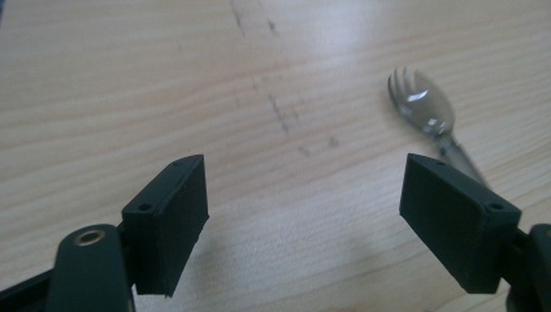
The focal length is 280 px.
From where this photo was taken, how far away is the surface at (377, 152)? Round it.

15 cm

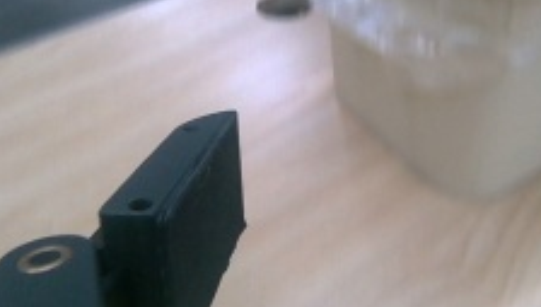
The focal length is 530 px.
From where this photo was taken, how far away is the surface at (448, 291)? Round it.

25 cm

